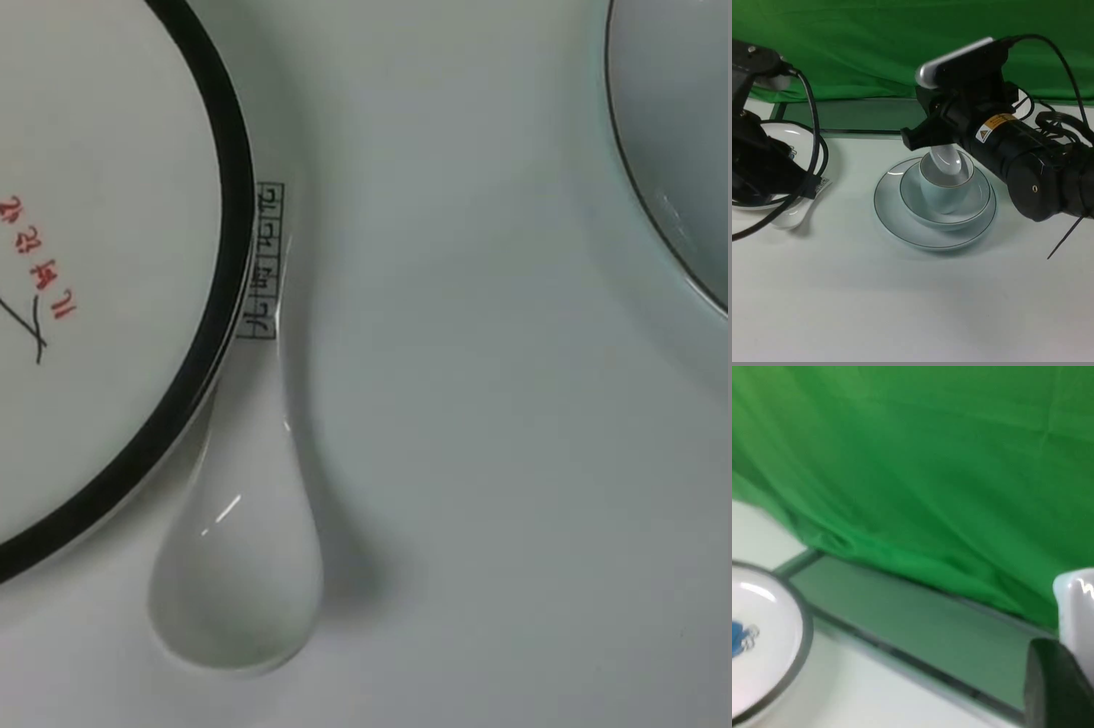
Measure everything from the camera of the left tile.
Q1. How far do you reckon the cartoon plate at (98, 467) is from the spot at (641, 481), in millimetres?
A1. Close to 125 millimetres.

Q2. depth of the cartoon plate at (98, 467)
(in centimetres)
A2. It's about 29.1 centimetres away.

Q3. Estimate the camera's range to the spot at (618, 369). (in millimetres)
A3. Its depth is about 314 millimetres.

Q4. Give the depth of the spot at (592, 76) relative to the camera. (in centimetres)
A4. It's about 34.0 centimetres away.

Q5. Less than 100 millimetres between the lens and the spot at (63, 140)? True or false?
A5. false

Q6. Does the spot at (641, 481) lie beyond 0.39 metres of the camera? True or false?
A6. false

